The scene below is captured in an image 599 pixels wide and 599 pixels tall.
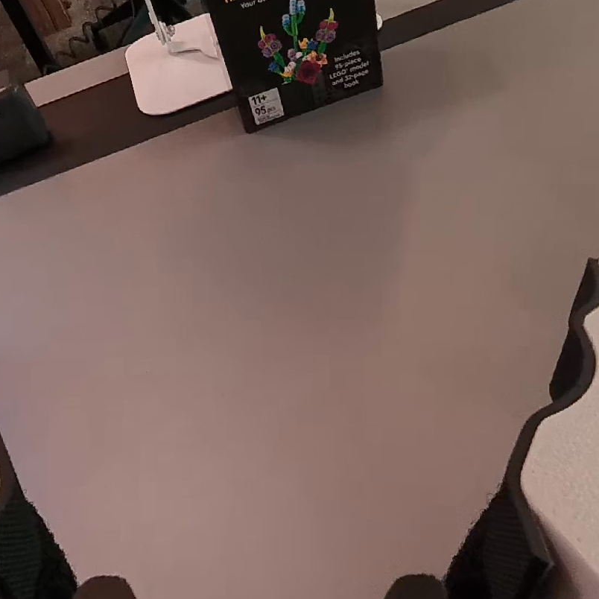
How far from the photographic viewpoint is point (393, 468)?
10.50 inches

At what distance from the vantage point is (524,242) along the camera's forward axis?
0.334m

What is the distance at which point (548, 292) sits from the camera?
0.310 metres

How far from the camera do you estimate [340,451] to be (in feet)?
0.908

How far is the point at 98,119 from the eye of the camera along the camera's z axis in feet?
1.706

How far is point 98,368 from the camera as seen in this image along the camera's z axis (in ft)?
1.100

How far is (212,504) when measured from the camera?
0.272 m

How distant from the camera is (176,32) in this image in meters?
0.588

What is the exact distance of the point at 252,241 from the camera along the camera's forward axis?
377 millimetres
